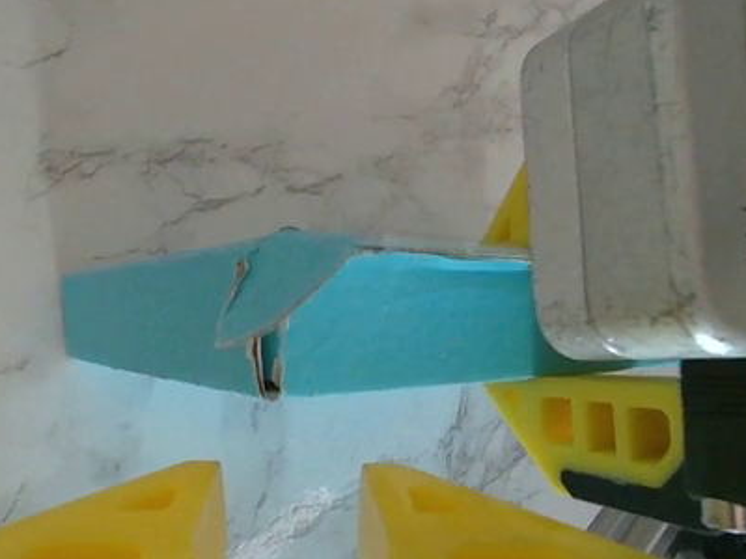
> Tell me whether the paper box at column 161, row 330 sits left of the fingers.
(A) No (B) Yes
(B) Yes
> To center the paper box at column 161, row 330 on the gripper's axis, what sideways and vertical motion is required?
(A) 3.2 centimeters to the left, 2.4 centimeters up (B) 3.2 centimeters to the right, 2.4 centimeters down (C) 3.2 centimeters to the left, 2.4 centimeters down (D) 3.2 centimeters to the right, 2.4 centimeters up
(C) 3.2 centimeters to the left, 2.4 centimeters down
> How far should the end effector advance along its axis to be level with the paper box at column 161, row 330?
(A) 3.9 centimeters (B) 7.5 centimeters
(B) 7.5 centimeters
